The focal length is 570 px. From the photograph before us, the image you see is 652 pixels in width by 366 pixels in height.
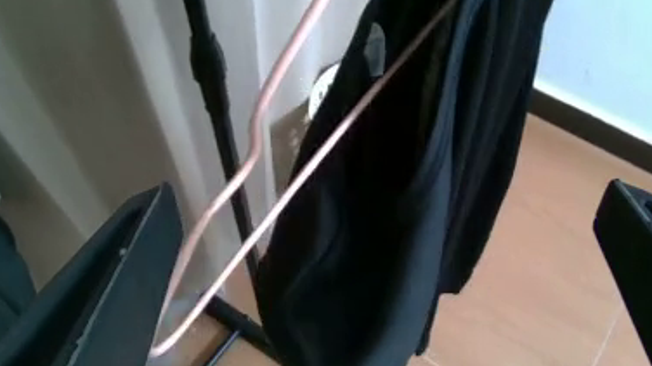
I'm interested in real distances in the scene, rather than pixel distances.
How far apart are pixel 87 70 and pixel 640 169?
1430 millimetres

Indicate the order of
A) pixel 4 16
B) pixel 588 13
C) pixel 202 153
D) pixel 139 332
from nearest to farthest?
pixel 139 332 < pixel 4 16 < pixel 202 153 < pixel 588 13

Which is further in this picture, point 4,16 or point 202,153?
point 202,153

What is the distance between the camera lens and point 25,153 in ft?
2.111

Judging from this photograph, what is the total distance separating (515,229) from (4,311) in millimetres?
1290

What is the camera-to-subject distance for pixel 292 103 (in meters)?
1.194

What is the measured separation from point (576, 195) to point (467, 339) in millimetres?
540

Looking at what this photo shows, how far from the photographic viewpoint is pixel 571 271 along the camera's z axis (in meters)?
1.345

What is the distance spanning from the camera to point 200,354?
4.048ft

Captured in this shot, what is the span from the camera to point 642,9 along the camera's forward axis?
126.6 centimetres

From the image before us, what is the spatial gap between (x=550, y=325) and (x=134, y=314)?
4.234 feet

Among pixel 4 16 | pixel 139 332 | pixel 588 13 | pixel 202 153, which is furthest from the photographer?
pixel 588 13

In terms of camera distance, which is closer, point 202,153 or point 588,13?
point 202,153

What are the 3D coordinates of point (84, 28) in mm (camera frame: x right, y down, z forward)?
(-271, -173, 657)

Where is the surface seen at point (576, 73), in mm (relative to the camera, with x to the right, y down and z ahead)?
(666, -289, 1485)

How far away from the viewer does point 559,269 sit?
134.9 cm

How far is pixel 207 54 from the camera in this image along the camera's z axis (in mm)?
566

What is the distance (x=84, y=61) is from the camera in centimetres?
68.5

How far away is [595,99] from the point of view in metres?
1.498

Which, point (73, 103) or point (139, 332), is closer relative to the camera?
point (139, 332)

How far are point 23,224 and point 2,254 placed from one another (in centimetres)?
28.5

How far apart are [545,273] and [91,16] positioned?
113.3cm

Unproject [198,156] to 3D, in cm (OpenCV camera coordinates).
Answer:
(-21.6, -4.3, 97.7)
